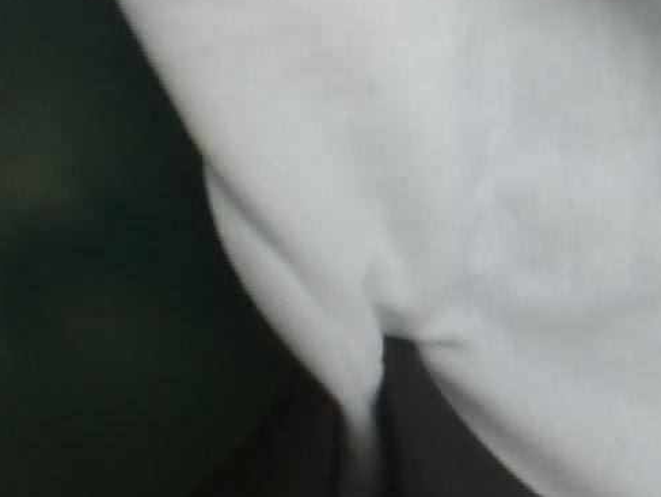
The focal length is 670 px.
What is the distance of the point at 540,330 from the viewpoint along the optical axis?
115 millimetres

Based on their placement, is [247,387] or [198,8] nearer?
[198,8]

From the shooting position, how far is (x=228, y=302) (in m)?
0.113

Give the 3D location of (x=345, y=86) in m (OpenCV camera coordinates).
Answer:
(0.002, -0.024, 0.099)

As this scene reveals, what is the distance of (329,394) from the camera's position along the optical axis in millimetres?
96

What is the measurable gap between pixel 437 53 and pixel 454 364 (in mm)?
52

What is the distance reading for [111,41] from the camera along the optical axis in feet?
0.320

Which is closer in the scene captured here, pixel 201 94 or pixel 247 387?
pixel 201 94

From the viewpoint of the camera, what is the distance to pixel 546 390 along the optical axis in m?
0.118

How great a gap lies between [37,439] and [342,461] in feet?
0.187

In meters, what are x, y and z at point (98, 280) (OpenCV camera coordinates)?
(-0.037, 0.005, 0.110)

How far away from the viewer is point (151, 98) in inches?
4.01

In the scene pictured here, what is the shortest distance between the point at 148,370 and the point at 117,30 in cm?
5.6

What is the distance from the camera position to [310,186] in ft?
0.331

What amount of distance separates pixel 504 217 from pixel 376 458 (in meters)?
0.043

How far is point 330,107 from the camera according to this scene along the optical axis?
0.100 m

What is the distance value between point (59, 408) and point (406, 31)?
3.35 inches

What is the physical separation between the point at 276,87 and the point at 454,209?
3.4 cm

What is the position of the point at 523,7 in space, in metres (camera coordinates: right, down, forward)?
(0.029, -0.037, 0.100)

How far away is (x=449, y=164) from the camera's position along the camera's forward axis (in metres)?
0.104
